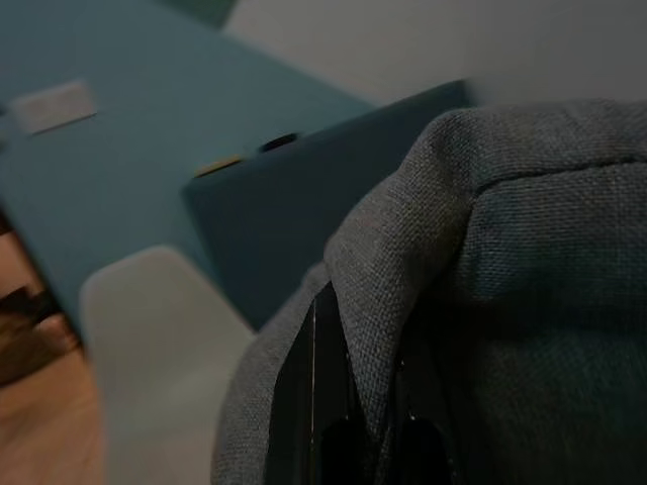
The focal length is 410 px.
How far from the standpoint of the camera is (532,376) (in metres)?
0.088

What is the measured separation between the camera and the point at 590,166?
0.244 ft

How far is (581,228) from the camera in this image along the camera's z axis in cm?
7.5

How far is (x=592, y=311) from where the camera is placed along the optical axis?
0.081 m

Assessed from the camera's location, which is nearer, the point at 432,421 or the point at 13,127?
the point at 432,421

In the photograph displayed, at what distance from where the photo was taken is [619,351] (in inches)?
3.22

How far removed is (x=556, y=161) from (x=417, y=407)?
51 millimetres

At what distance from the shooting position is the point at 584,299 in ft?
0.264

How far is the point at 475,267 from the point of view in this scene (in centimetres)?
8.2

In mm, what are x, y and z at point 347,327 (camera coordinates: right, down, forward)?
(4, 17, 76)

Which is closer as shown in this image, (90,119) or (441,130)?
(441,130)

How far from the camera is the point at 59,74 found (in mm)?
868

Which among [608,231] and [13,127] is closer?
[608,231]

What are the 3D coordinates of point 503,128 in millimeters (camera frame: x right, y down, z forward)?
(36, -22, 83)

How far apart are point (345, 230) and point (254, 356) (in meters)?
0.049

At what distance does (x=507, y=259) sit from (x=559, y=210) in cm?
1.3

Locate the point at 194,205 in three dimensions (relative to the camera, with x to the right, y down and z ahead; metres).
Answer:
(-0.300, -0.072, 0.942)

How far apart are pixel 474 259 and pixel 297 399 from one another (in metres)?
0.043

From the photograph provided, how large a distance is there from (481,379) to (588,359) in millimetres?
22

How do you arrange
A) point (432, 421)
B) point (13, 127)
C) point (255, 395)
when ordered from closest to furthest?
1. point (432, 421)
2. point (255, 395)
3. point (13, 127)

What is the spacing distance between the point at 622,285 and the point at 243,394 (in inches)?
3.53

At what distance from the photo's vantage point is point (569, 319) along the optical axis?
0.083m

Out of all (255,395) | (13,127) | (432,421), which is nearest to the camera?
(432,421)
